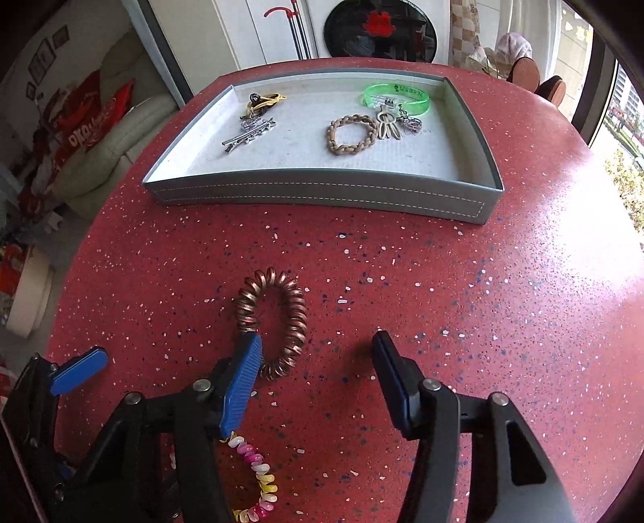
Question: Between the point at x=259, y=444 and the tray @ x=322, y=193, which is nearer the lens?
(1) the point at x=259, y=444
(2) the tray @ x=322, y=193
Answer: (1) the point at x=259, y=444

Question: How far do you reckon the point at x=442, y=394 is from the tray @ x=322, y=193?
(1) 13.5cm
(2) 6.6cm
Answer: (1) 13.5cm

Question: For this image, is the point at x=442, y=394 less than 10cm away from the camera?
(1) Yes
(2) No
Answer: (1) Yes

